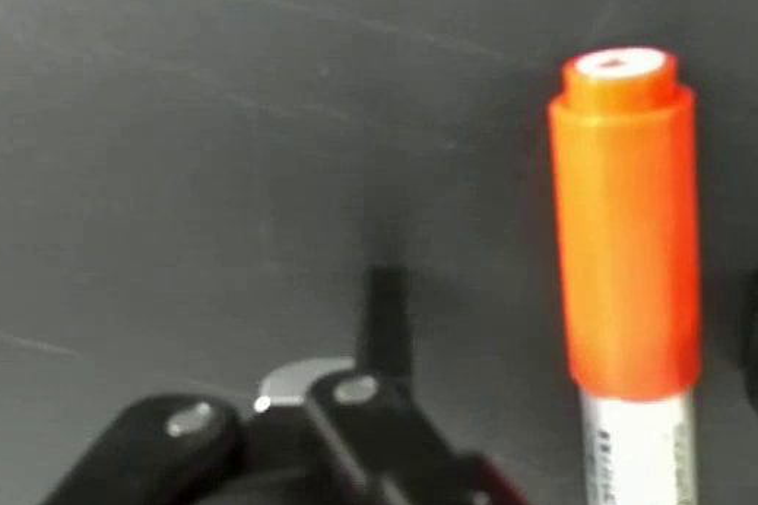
What gripper opening do I need for the red cap near (x=625, y=224), in millimetres?
19 millimetres
Camera distance of the red cap near (x=625, y=224), in millimetres?
147 millimetres
How far back from the lens is the pale printed barrel near (x=643, y=479), in millimetres?
164 millimetres
Work out how long the red cap near (x=625, y=224) is. [millimetres]
51 millimetres
